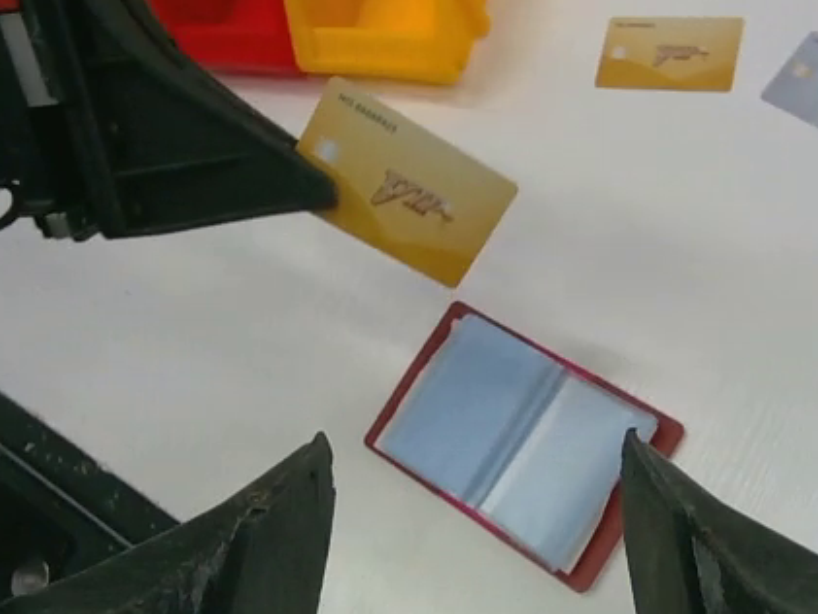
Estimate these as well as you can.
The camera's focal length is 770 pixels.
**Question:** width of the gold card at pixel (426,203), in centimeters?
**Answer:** about 5.0cm

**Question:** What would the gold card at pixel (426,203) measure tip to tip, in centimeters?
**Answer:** about 8.2cm

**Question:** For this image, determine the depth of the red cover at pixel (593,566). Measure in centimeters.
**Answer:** about 39.3cm

